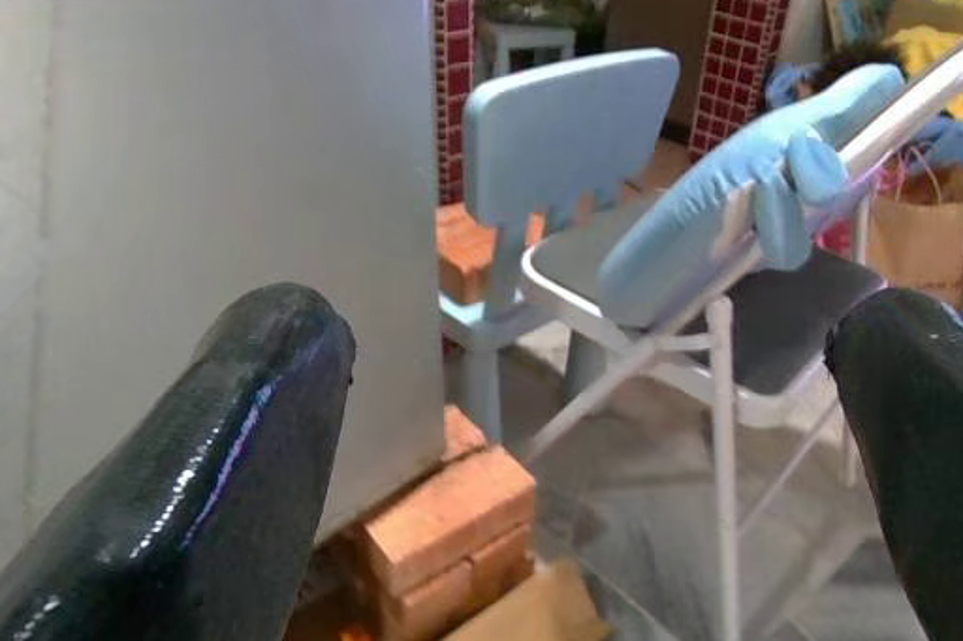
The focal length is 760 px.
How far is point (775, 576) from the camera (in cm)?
105.2
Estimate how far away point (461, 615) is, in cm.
93.1
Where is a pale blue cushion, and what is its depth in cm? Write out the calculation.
Position in the image: (653, 265)
Edge pixels: (716, 149), (806, 256)
Size in pixels = √((806 − 716)² + (256 − 149)²) = 140 px
Real size ≈ 12.7 cm
Depth = focal length × real size ÷ size in pixels = 760 × 12.7 ÷ 140 = 68.9 cm
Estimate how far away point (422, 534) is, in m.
0.858
